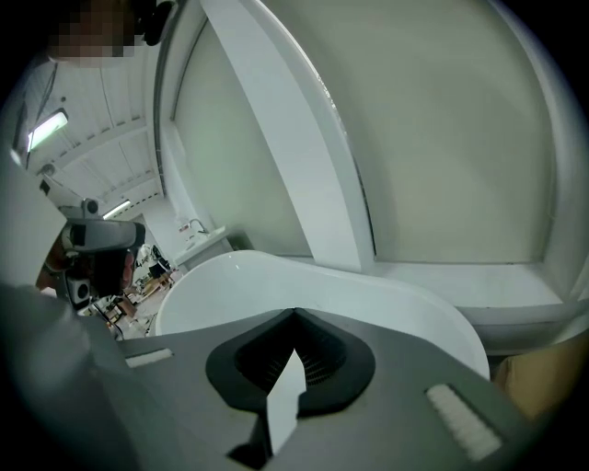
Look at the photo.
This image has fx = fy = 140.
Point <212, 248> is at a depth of 105.5cm.
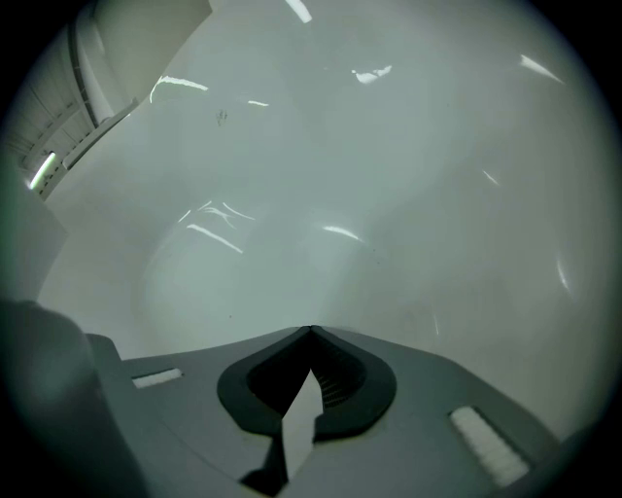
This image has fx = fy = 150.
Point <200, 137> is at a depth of 25.6cm.
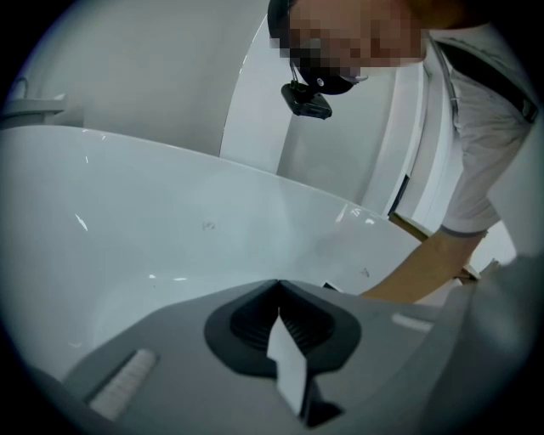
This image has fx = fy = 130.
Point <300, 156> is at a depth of 62.0cm.
